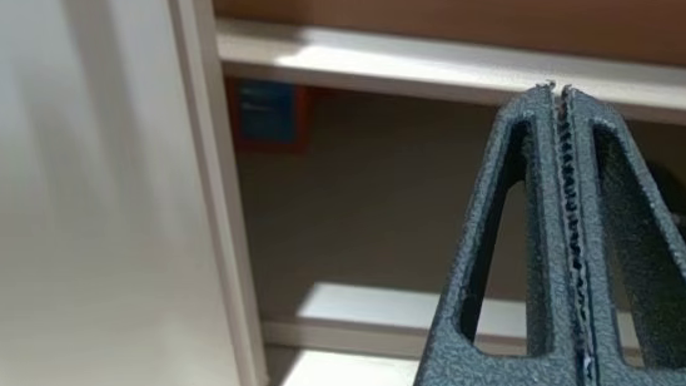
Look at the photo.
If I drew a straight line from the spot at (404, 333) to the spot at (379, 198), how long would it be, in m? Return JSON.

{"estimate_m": 0.198}

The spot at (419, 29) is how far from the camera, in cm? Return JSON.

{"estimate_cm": 70.3}

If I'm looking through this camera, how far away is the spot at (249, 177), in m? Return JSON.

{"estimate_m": 1.091}

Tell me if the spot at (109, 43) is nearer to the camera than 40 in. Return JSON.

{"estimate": true}

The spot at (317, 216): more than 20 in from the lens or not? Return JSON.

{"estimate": true}

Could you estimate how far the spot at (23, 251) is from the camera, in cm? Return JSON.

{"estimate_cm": 75.8}

